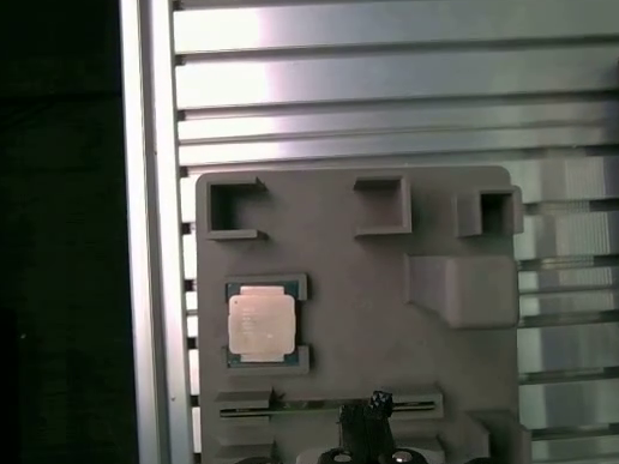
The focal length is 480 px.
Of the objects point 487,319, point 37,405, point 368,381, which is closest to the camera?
point 487,319

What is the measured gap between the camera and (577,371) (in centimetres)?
32.5

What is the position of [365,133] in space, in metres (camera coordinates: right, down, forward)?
(0.040, -0.069, 0.336)

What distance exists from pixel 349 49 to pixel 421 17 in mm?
57

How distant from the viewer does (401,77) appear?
0.336m

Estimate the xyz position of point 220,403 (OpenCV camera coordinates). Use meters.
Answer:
(-0.057, 0.109, 0.302)

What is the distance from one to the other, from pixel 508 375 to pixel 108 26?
4.098ft

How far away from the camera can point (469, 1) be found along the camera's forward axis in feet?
1.104

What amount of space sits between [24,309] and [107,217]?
0.305 meters

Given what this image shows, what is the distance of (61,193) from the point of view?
120.1 cm

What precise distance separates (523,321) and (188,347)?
236mm

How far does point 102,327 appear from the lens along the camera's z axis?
117.8cm

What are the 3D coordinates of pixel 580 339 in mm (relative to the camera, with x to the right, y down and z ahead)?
(192, 77, 325)

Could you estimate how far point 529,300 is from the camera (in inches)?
12.88

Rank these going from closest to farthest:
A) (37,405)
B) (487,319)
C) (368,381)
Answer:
(487,319), (368,381), (37,405)

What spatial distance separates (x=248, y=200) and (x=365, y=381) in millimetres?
147

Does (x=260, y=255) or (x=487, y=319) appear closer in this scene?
(x=487, y=319)

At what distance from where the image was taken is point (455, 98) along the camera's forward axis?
1.098ft

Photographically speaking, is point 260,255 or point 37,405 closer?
point 260,255

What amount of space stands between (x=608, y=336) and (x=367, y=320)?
173mm

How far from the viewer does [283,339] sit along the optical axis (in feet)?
1.015

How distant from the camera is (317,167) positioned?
1.102 ft
